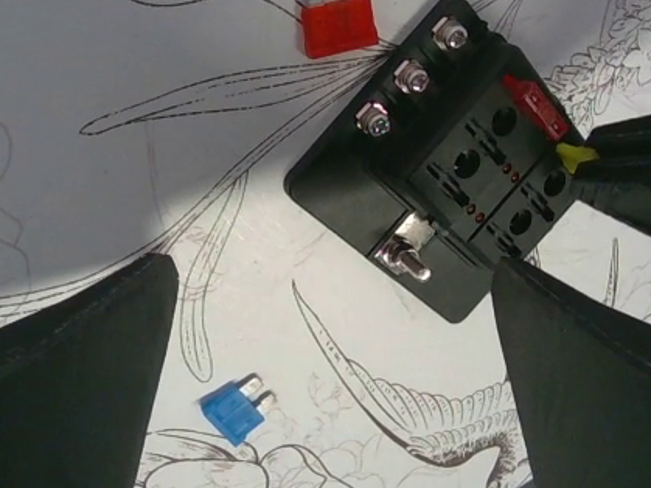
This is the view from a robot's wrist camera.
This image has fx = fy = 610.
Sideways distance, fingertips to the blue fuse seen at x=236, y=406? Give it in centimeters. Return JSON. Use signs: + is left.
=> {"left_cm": 2.5}
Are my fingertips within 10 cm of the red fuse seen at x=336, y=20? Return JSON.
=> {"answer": true}
